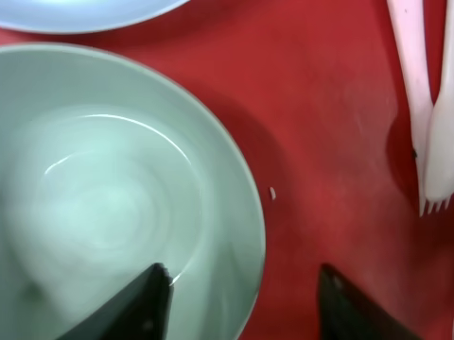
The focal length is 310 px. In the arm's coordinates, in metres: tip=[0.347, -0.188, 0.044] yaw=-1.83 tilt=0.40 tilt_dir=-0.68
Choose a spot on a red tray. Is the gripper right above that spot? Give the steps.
Red tray: at (287, 62)
Where the gripper would land: (238, 270)
Gap right in the picture ≈ 0.028 m
Gap up in the picture ≈ 0.079 m
Picture right, in the arm's axes = (cos(yaw), sin(yaw)) = (cos(-1.83), sin(-1.83)) = (-0.256, -0.967)
Picture up, in the arm's axes = (-sin(yaw), cos(yaw)) = (0.967, -0.256)
Move = gap right × picture right + gap up × picture up = 0.028 × (-0.256, -0.967) + 0.079 × (0.967, -0.256) = (0.069, -0.047) m
Target = tip + move = (0.347, -0.188) + (0.069, -0.047) = (0.416, -0.235) m
Length of the move = √(0.069² + (-0.047)²) = 0.083 m
Lined up (within 0.02 m)? 0.083 ≥ 0.02, so no
